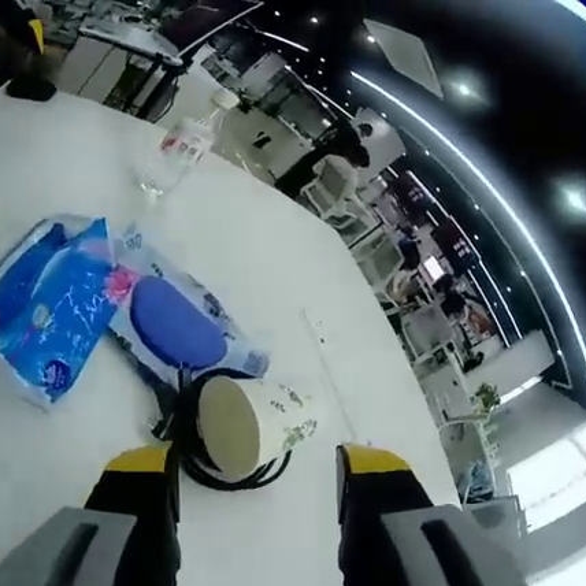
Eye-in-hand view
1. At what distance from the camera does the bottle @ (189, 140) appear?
29.4 centimetres
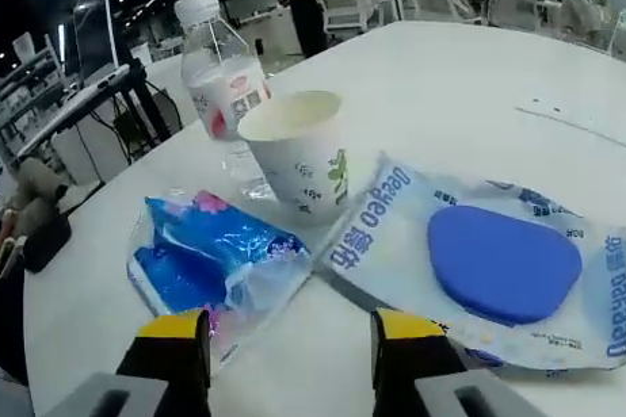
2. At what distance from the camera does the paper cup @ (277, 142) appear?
16.0 centimetres
